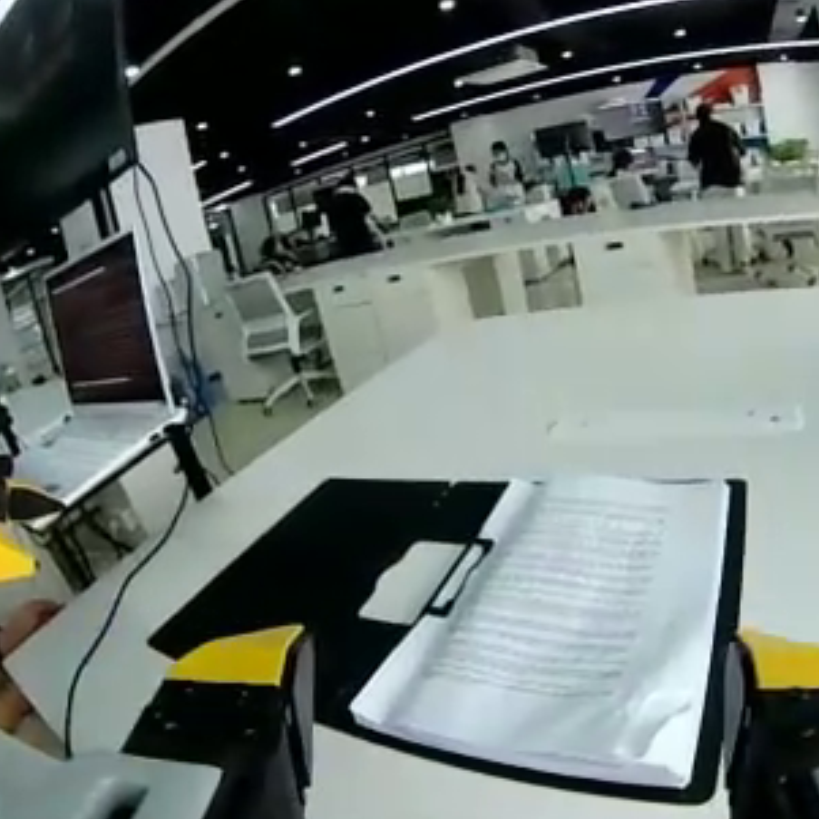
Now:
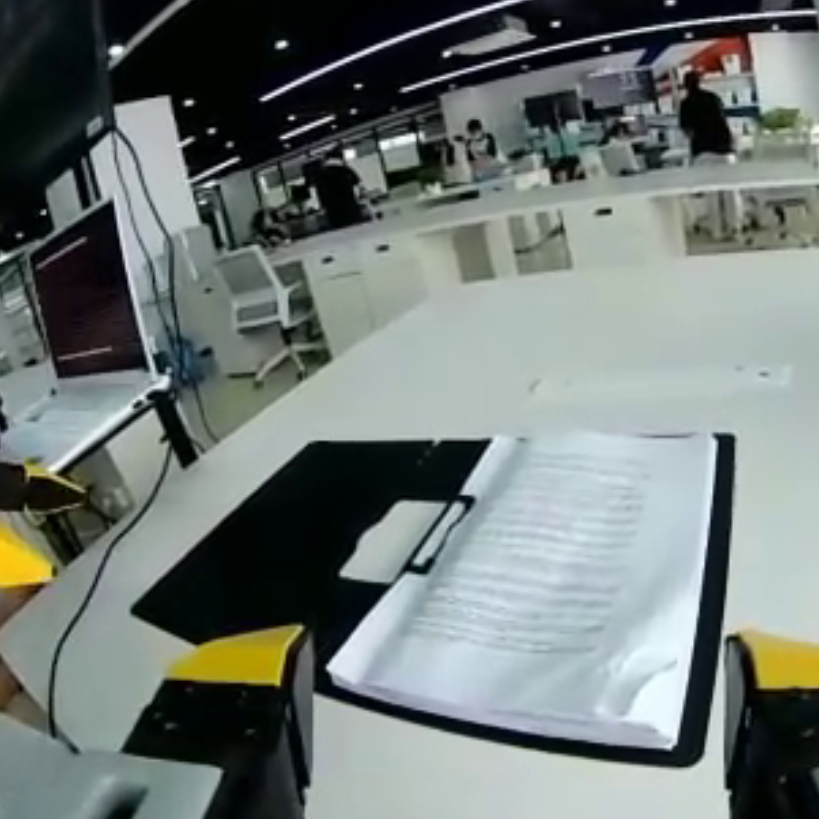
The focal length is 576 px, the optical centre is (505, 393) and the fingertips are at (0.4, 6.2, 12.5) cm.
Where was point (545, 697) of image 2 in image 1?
[565, 739]
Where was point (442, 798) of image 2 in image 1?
out of view
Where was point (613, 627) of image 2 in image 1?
[630, 671]
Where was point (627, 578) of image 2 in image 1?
[642, 623]
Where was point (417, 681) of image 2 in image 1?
[439, 721]
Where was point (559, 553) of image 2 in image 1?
[577, 599]
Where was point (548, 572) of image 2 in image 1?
[566, 617]
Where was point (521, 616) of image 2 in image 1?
[540, 660]
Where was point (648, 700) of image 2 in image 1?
[664, 742]
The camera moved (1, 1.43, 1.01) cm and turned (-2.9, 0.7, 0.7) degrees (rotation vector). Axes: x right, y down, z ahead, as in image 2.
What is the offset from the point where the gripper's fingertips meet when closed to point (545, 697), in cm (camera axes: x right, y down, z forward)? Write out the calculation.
In image 1: (565, 739)
Lens distortion: too large to triangulate
Depth: about 27.5 cm
Right of the camera: about 2.1 cm
Down from the camera: about 16.2 cm
From the fingertips = (right, down, depth) - fingertips = (2.1, 16.2, 27.5) - (0.4, 6.2, 12.5) = (1.7, 10.0, 15.0) cm
Is that point where the fingertips would close? no
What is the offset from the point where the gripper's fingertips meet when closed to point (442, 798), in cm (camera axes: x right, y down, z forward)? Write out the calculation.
In image 1: out of view, so can't triangulate
Depth: about 24.0 cm
Right of the camera: about -3.2 cm
Down from the camera: about 20.7 cm
From the fingertips = (right, down, depth) - fingertips = (-3.2, 20.7, 24.0) - (0.4, 6.2, 12.5) = (-3.6, 14.5, 11.5) cm
Is that point where the fingertips would close? no
